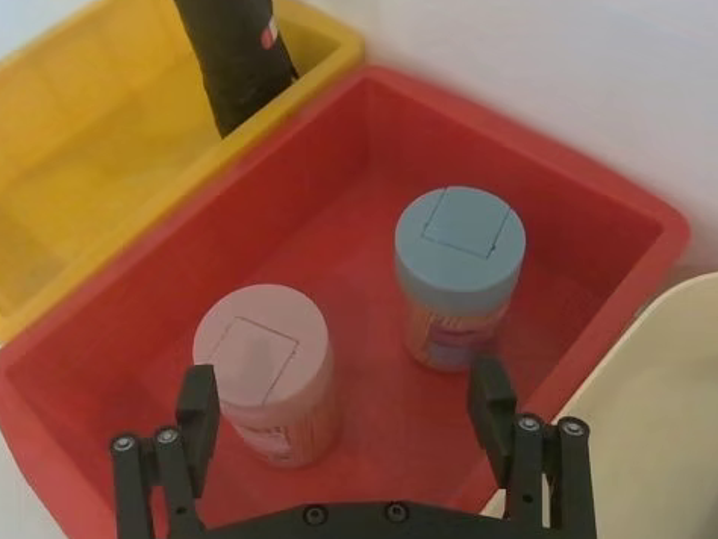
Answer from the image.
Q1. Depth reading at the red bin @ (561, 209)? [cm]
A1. 27.5 cm

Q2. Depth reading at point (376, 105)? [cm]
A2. 31.5 cm

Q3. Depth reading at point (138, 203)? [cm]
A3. 36.0 cm

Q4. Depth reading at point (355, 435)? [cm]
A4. 27.3 cm

